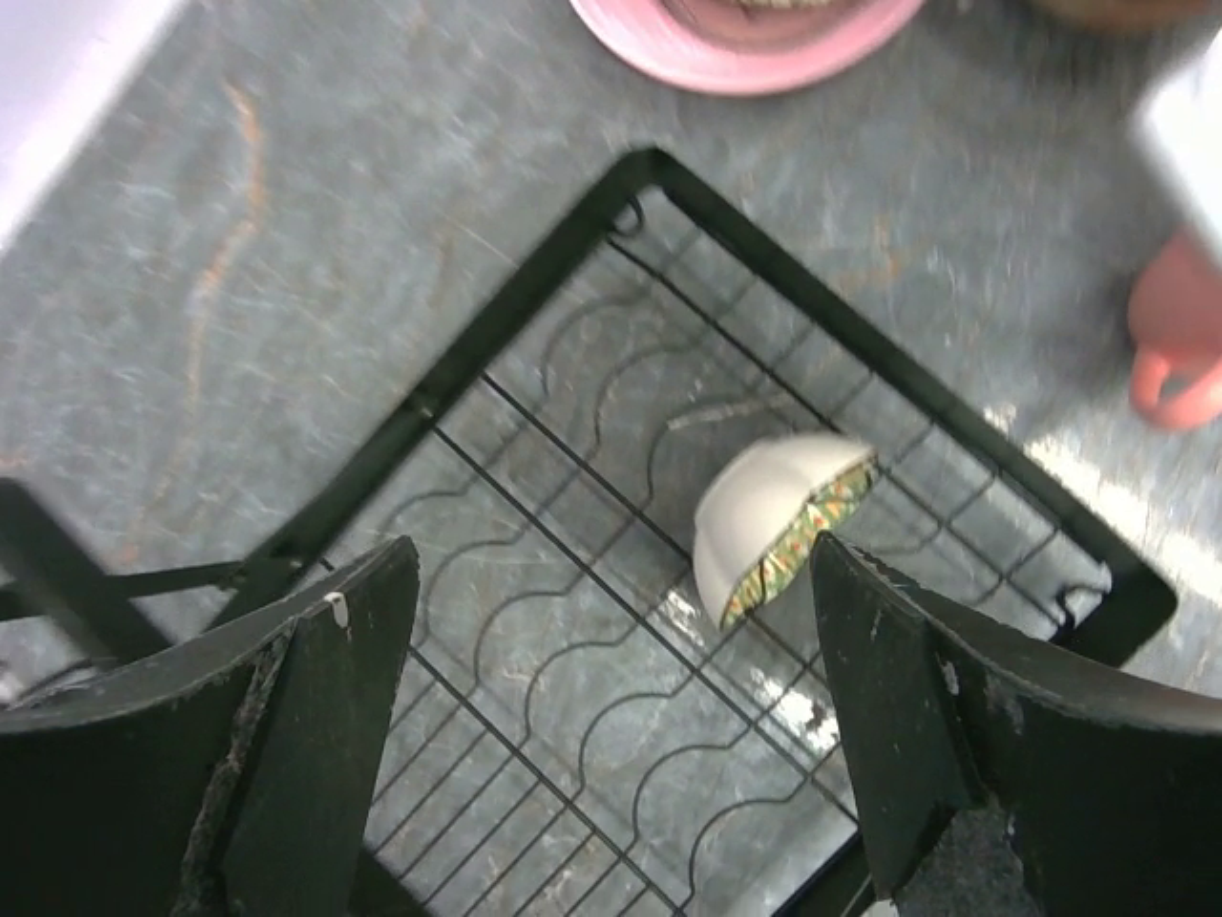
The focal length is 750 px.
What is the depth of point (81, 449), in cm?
42.4
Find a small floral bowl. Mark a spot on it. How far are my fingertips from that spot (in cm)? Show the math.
Where the fingertips would meet: pixel (613, 555), depth: about 14.9 cm
Small floral bowl: pixel (776, 524), depth: about 27.9 cm
Forward = object depth - fingertip depth = 27.9 - 14.9 = 13.0 cm
Right of the fingertips: about 5.9 cm
Down from the fingertips: about 0.5 cm
Distance = sqrt(forward^2 + right^2 + down^2) = sqrt(13.0^2 + 5.9^2 + 0.5^2) = 14.3 cm
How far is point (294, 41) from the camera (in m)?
0.413
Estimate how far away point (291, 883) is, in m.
0.093
